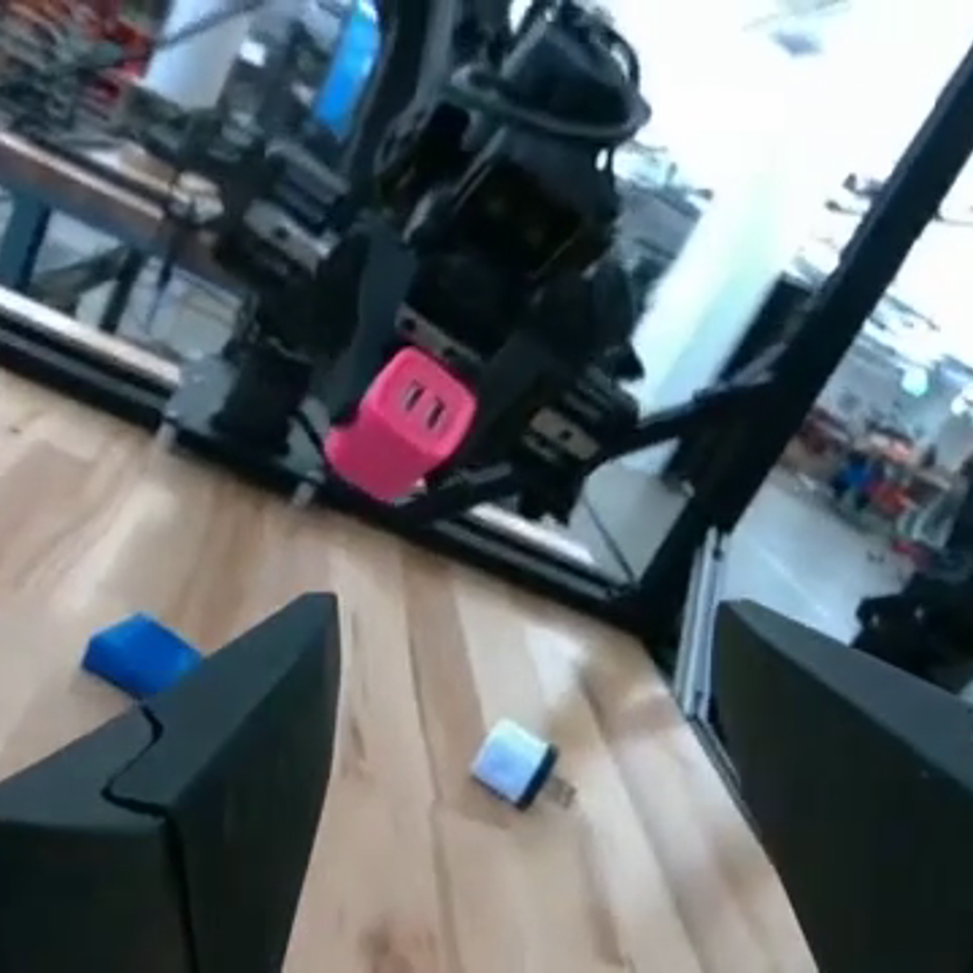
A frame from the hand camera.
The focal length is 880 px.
Input: To grab the blue block at 141,658, should the operator jog the gripper to the right or left, as seen in the camera image?
Output: Left.
Input: To put a marker next to the blue block at 141,658 on the side nearest the pink charger block at 404,433, should it go on the right or left of the blue block at 141,658 in the photo?
Output: Right.
Input: After mirroring the image top-to-bottom, which would appear higher, the blue block at 141,658 or the pink charger block at 404,433?
Output: The blue block.
Input: If detections are sorted by top-left-origin y in descending order, which comes first, the blue block at 141,658 or the pink charger block at 404,433?
Output: The blue block.
